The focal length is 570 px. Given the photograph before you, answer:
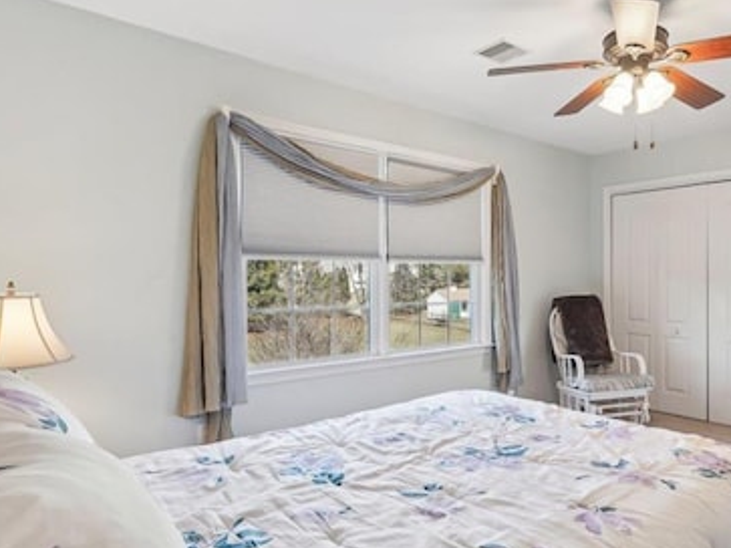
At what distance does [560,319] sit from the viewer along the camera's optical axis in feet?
14.5

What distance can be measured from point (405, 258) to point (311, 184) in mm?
819

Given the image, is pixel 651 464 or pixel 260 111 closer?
pixel 651 464

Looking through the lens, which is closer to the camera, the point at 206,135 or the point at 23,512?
the point at 23,512

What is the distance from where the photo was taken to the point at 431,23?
2.64 meters

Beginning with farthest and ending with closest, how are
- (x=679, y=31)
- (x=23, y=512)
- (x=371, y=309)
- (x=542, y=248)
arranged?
(x=542, y=248) → (x=371, y=309) → (x=679, y=31) → (x=23, y=512)

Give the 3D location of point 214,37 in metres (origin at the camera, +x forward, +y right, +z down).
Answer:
(2.98, -0.70, -1.16)

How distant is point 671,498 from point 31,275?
2583 mm

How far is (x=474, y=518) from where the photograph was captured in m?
1.35

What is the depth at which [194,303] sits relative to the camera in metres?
2.98

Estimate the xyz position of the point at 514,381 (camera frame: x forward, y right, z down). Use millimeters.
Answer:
(4149, 1144, 818)

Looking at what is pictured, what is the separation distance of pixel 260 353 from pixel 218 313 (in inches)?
17.4

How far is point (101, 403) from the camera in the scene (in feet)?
9.12

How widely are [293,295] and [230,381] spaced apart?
0.67m

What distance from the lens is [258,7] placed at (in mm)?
2633

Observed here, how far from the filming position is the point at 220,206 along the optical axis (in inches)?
119

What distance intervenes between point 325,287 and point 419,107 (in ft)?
4.54

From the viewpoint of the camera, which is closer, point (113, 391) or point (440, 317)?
point (113, 391)

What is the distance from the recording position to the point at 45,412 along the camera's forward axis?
4.16 ft

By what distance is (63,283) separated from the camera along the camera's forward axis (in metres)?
2.73

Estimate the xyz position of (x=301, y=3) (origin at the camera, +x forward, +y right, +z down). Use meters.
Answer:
(2.56, -0.25, -1.17)

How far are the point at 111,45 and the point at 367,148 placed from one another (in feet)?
4.65

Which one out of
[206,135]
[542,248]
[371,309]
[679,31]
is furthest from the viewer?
[542,248]
